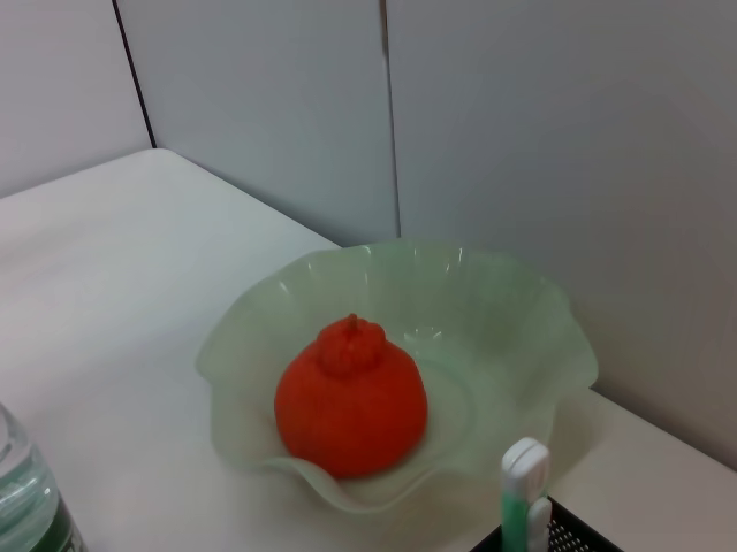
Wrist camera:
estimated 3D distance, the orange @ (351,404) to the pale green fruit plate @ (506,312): 13.2 cm
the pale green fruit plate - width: 20.6 cm
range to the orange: 35.2 cm
